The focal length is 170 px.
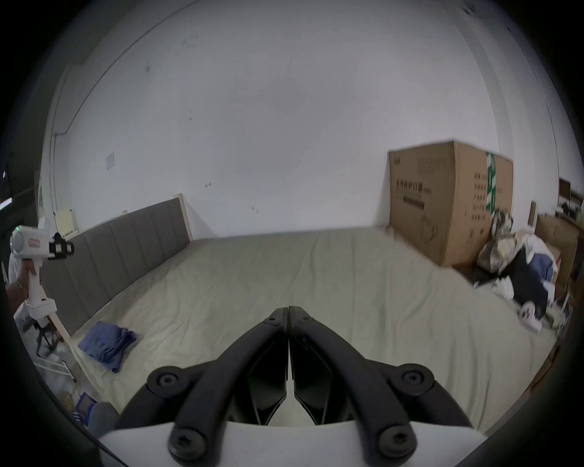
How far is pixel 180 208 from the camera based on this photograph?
44.44 inches

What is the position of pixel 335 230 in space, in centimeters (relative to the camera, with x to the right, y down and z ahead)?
(27.9, -2.5, 109.2)

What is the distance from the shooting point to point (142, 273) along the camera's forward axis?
0.728 meters

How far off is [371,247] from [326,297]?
426mm

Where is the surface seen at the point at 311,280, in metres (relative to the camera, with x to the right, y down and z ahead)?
(0.071, 0.167, 0.606)

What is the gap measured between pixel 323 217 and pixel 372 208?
0.346 metres

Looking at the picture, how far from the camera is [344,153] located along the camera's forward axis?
97.8 cm

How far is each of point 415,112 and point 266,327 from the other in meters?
1.425

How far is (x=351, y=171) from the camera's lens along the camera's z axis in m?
1.013

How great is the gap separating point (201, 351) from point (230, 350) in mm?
419

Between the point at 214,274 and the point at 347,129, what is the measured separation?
1.105m

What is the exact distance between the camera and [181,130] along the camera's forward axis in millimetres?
986

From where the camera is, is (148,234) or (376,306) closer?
(376,306)

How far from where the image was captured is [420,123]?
2.680 ft

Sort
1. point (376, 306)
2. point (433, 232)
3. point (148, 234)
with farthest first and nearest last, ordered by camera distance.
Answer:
point (148, 234) → point (433, 232) → point (376, 306)

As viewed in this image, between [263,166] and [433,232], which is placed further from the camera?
[263,166]

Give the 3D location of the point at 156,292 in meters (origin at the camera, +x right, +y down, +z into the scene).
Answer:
(-0.589, 0.253, 0.576)

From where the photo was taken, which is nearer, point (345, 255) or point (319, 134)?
point (345, 255)

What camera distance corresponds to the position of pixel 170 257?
3.233ft

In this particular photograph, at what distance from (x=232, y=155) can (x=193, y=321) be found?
1.007m

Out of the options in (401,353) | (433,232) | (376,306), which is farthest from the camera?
(433,232)

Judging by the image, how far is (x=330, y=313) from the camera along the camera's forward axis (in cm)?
44.1

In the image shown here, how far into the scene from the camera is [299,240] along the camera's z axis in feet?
3.218
